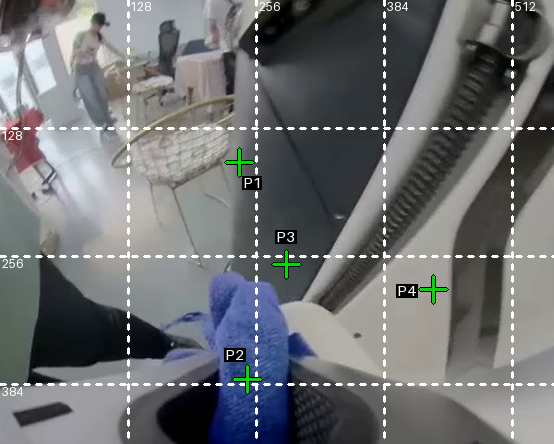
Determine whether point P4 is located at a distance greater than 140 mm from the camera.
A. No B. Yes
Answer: B
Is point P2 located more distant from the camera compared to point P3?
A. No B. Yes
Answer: A
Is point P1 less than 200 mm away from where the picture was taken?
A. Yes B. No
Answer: B
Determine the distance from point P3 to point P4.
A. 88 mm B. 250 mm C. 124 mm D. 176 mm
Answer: B
